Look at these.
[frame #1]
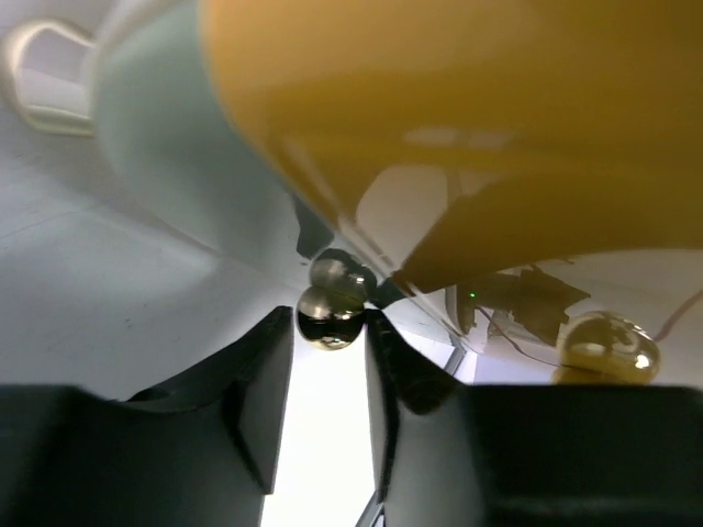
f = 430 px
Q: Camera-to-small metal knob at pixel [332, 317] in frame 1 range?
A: 5.5in.
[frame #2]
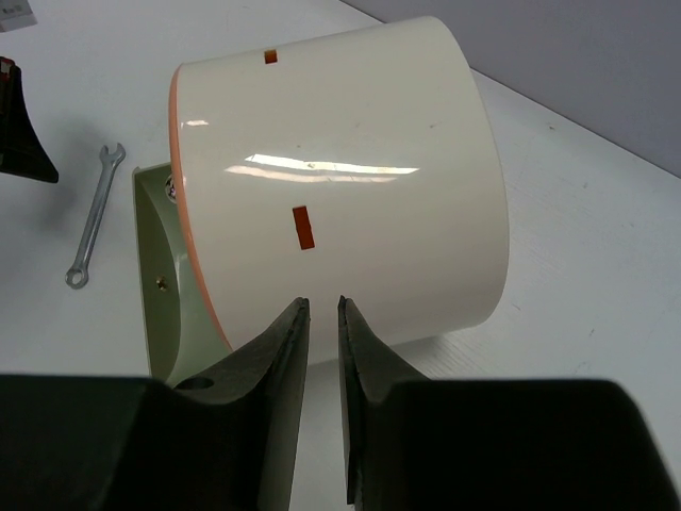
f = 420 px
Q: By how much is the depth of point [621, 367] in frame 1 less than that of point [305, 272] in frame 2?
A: 5.0in.
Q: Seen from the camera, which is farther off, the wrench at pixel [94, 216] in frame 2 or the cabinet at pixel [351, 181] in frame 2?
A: The wrench.
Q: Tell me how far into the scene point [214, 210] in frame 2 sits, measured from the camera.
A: 8.4in.
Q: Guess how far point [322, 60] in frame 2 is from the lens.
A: 9.3in.
